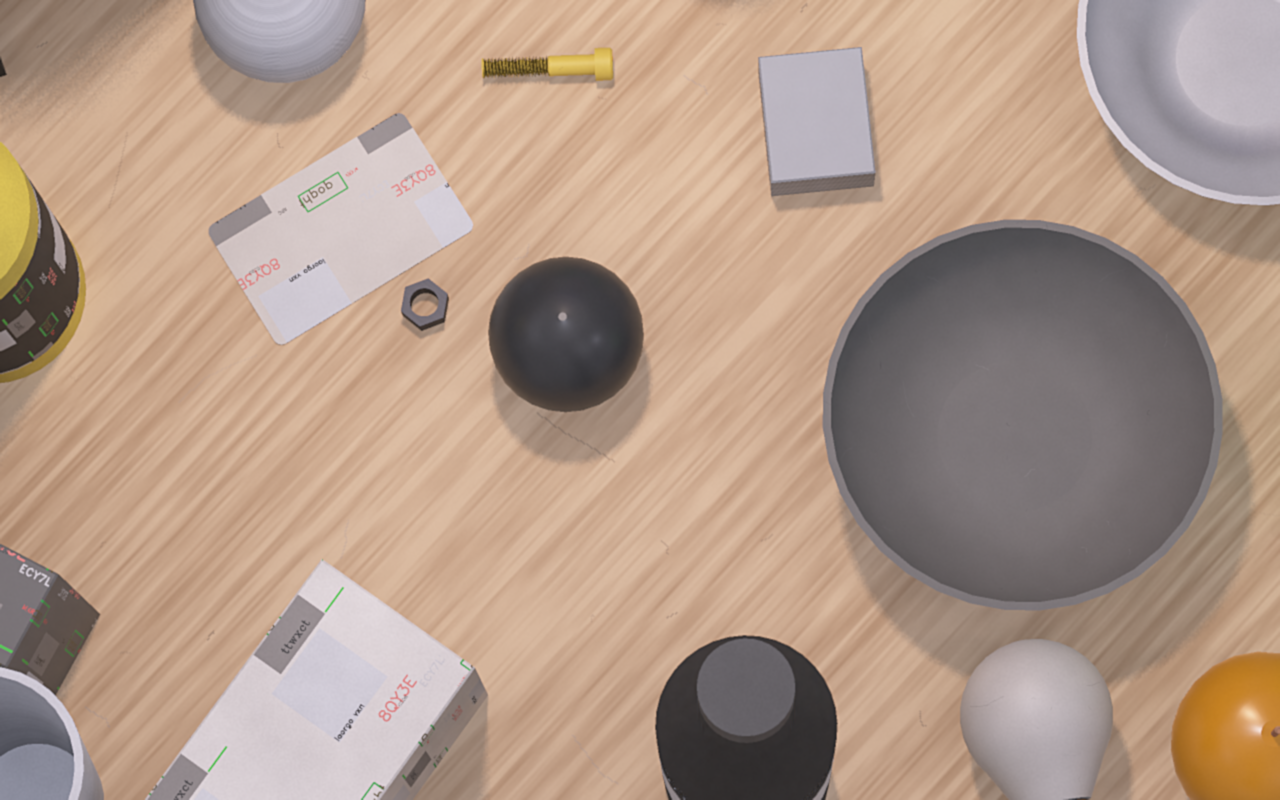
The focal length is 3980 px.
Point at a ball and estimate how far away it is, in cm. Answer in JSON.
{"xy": [566, 334], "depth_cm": 142.1}
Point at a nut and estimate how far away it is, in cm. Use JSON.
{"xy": [417, 291], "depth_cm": 147.7}
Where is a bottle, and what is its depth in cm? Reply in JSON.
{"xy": [746, 724], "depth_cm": 121.5}
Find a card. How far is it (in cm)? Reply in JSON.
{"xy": [340, 228], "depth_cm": 148.8}
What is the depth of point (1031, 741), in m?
1.391
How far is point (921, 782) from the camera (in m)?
1.441
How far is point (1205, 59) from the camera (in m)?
1.489
